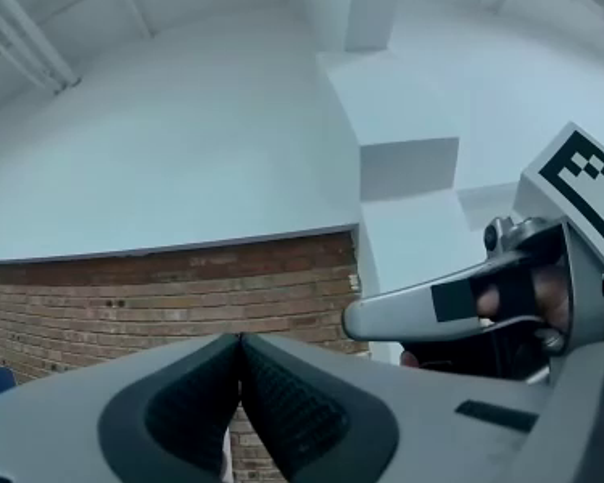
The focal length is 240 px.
- camera-to-point 232,231 distance (millimeters): 983
- depth at point 271,210 (millimeters): 1022
- Euclidean point 445,258–point 76,111 (millimeters): 2343
- point 445,258 distance from viewpoint (millimeters): 968
- depth at point 70,145 (millimeters): 1019
